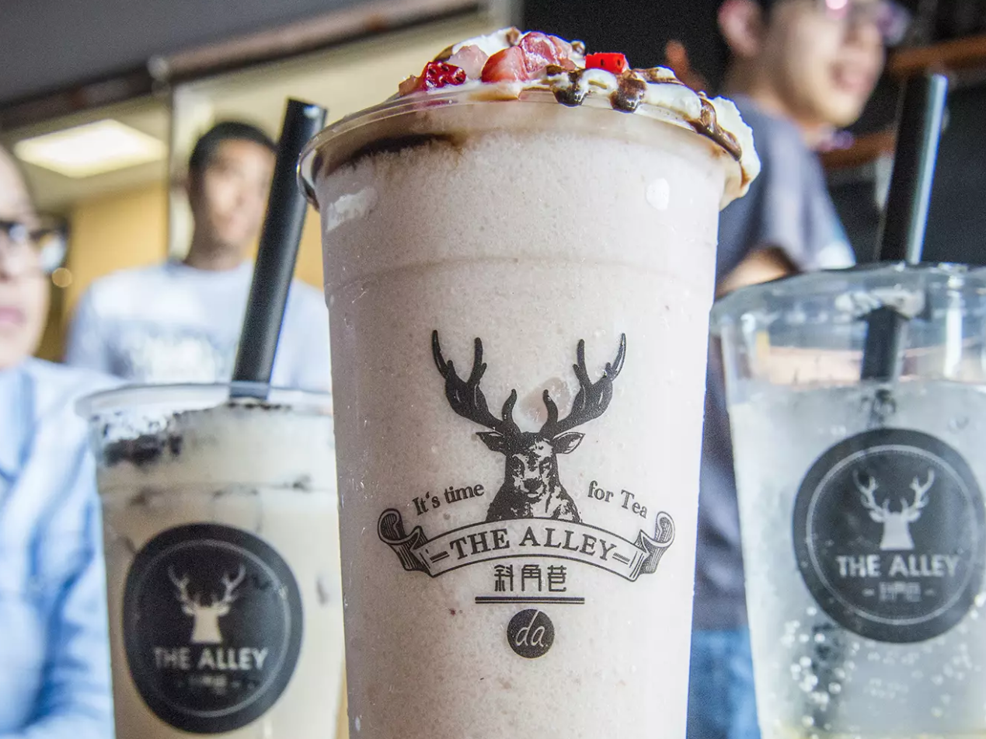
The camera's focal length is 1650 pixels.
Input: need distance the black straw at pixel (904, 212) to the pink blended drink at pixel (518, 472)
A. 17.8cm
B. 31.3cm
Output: A
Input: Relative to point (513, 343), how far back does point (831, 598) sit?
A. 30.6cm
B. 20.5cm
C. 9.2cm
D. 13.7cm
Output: C
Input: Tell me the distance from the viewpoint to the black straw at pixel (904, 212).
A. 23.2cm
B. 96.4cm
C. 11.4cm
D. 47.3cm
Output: D
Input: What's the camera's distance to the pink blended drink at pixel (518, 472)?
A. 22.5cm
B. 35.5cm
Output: B
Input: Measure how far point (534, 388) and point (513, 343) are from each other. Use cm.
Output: 1.1cm.
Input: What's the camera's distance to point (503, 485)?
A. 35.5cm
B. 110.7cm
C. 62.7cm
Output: A
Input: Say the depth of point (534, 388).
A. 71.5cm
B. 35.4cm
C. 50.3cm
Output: B
